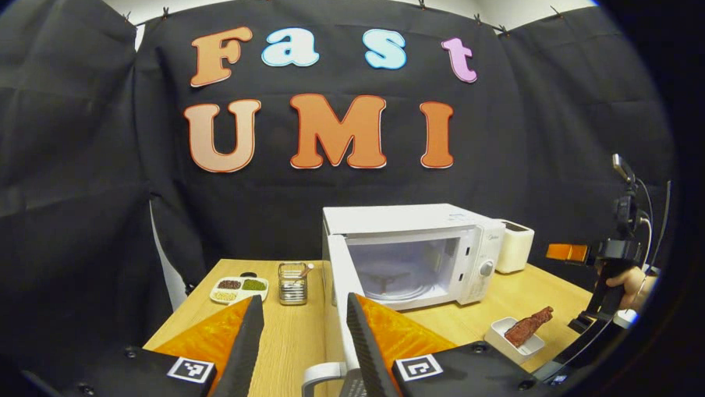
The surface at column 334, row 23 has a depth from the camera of 829 mm.
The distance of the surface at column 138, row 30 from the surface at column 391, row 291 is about 1738 mm.
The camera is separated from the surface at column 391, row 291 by 576 mm.
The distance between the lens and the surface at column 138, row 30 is 643 mm.
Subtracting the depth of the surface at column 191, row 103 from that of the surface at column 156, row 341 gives -491 mm.
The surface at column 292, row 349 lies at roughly 402 mm from the camera.
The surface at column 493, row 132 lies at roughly 1027 mm from the camera.
